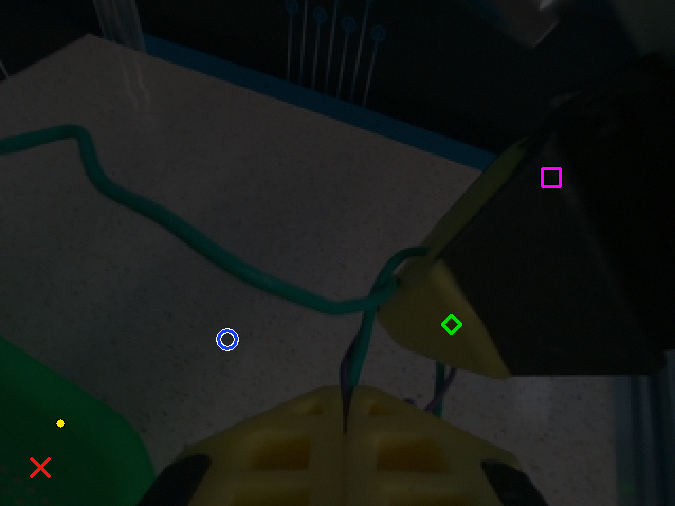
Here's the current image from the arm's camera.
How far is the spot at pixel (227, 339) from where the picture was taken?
About 33.3 cm

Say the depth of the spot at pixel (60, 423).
About 20.3 cm

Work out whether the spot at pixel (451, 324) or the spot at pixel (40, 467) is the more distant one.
The spot at pixel (40, 467)

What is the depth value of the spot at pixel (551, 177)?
About 9.0 cm

